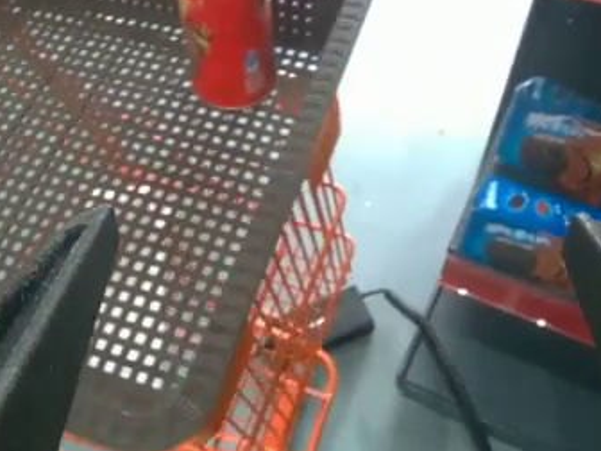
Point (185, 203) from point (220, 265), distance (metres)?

0.061

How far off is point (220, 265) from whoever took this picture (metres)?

0.379

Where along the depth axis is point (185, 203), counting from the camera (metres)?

0.412

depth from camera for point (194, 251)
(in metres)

0.391

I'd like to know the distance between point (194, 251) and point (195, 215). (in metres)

0.028

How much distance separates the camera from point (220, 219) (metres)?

0.400

